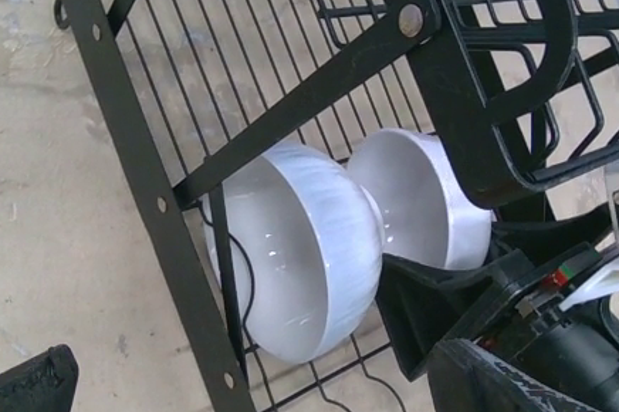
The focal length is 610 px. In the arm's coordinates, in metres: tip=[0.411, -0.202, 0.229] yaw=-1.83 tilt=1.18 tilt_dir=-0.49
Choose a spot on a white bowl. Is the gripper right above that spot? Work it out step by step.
White bowl: at (322, 253)
Going straight down, the gripper lands at: (82, 395)
Offset right in the picture ~ 0.072 m
Offset up in the picture ~ 0.057 m
Picture right, in the arm's axes = (cos(yaw), sin(yaw)) = (cos(-1.83), sin(-1.83)) = (-0.256, -0.967)
Picture up, in the arm's axes = (-sin(yaw), cos(yaw)) = (0.967, -0.256)
Move = offset right * picture right + offset up * picture up = 0.072 * (-0.256, -0.967) + 0.057 * (0.967, -0.256) = (0.037, -0.084) m
Target = tip + move = (0.411, -0.202) + (0.037, -0.084) = (0.448, -0.286) m
Distance to move = sqrt(0.037**2 + (-0.084)**2) = 0.092 m
Lined up (within 0.02 m)? 0.092 >= 0.02, so no
